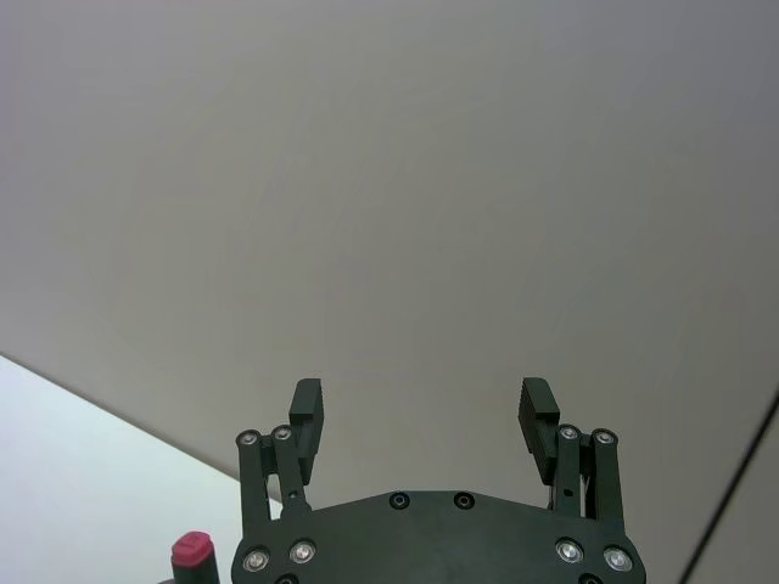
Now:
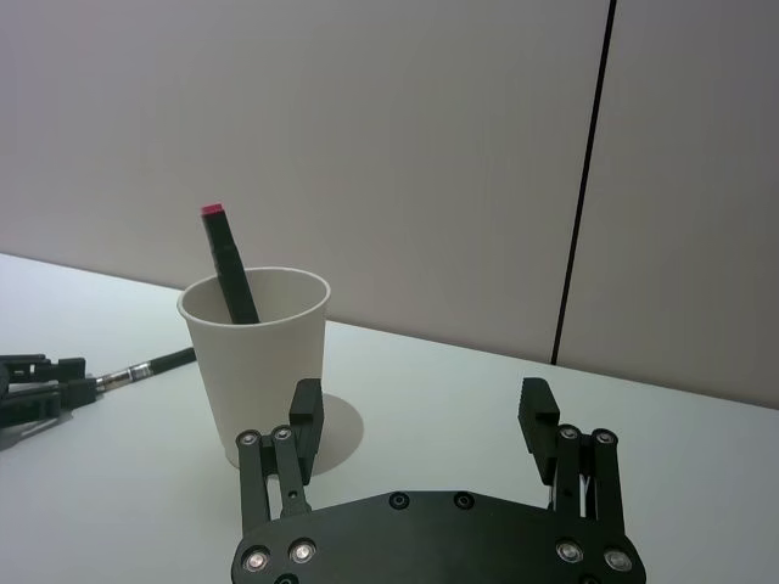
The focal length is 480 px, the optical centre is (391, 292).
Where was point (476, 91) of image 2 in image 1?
[603, 342]
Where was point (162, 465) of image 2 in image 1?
out of view
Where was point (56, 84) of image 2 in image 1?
[51, 172]
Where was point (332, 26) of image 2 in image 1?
[420, 208]
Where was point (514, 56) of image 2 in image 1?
[668, 316]
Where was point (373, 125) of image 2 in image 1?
[447, 338]
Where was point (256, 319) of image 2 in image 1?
out of view
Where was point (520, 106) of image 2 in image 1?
[661, 377]
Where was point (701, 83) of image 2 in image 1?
out of view
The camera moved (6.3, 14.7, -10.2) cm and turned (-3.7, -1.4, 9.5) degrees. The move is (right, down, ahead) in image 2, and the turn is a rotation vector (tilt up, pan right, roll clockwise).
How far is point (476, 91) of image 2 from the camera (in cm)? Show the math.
In image 1: (603, 342)
Lens distortion: small
Corrected for the turn = (603, 342) rotated by (3.7, 1.4, -9.5) degrees = (619, 274)
Disparity in y = 274 - 91 = 183 px
Pixels from centre = 274 - 292 = -18 px
Depth = (focal length * move down - pixels from centre * move ahead) / disparity = (480 * 14.7 - (-18) * (-10.2)) / 183 = (7056 - 183.6) / 183 = 6872.4 / 183 = 37.6 cm
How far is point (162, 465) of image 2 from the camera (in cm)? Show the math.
In image 1: out of view, so can't triangulate
Estimated depth ≈ 30.8 cm
